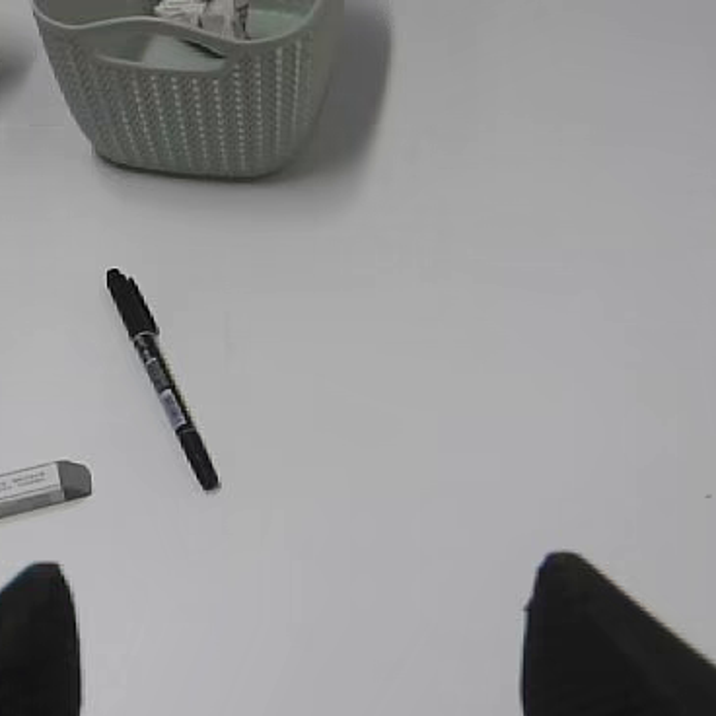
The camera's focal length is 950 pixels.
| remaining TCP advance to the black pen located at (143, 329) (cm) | 33.1 |
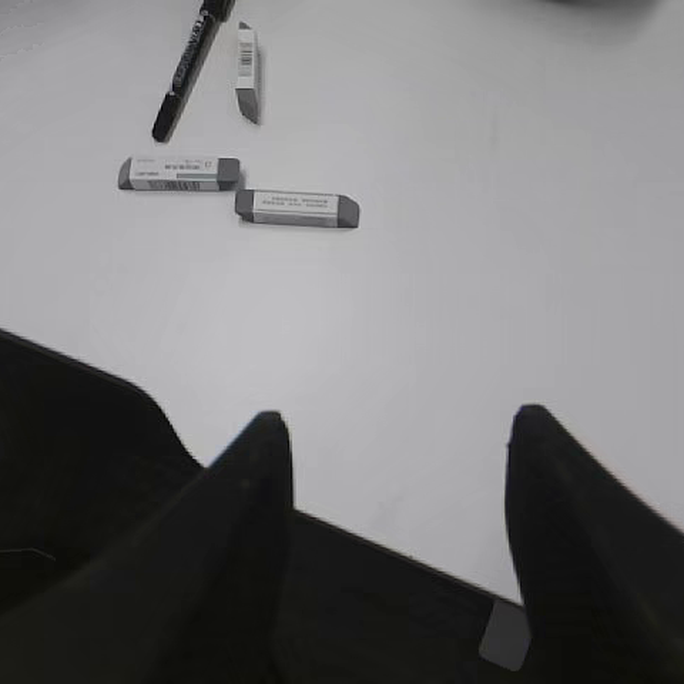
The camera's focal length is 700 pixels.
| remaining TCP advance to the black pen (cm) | 32.0 |
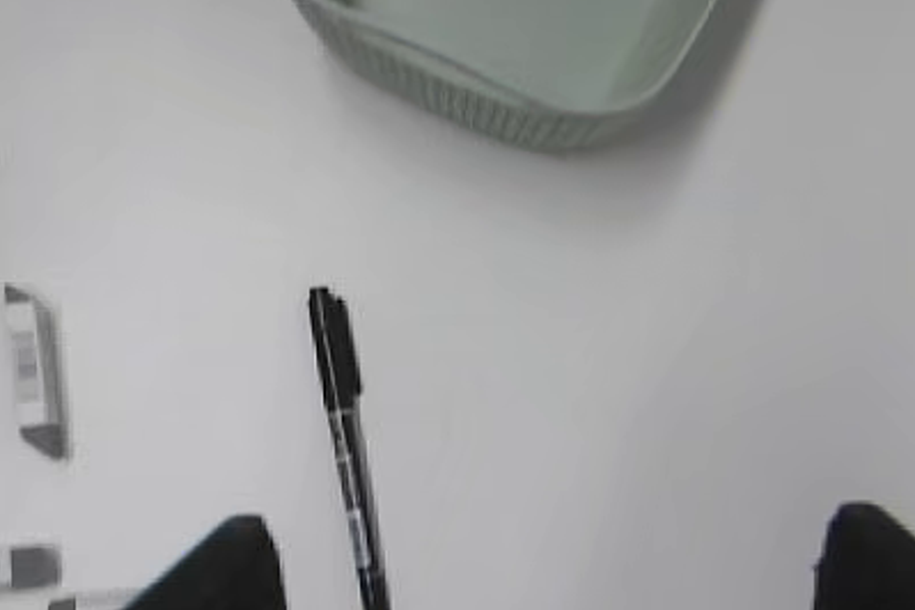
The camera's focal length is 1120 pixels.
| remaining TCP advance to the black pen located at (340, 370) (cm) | 28.2 |
